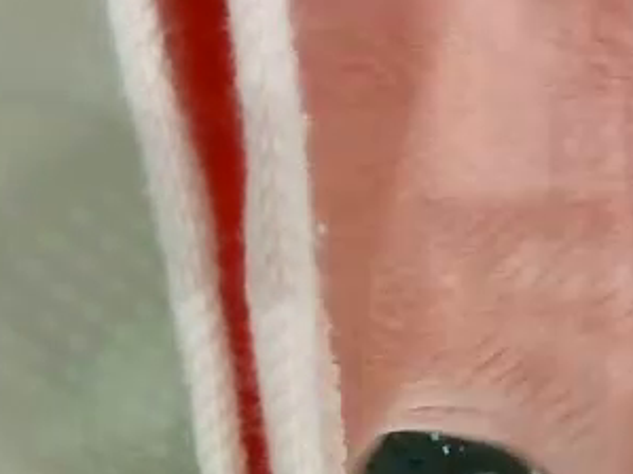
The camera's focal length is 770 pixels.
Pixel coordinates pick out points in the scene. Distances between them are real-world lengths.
How distant is point <102, 22> from point <15, 214>?
Answer: 135 millimeters.
How far is point <125, 134> from where the picture was taken?
Answer: 475 millimeters.
Tell me the distance between the camera and point <151, 293>.
Answer: 499 millimeters.
Say the depth of point <73, 140>.
Answer: 467 millimeters.
I want to know how far point <9, 356> is from the camera.
Answer: 479 millimeters.
Depth of point <3, 100> from the viewer?
Answer: 450 millimeters.
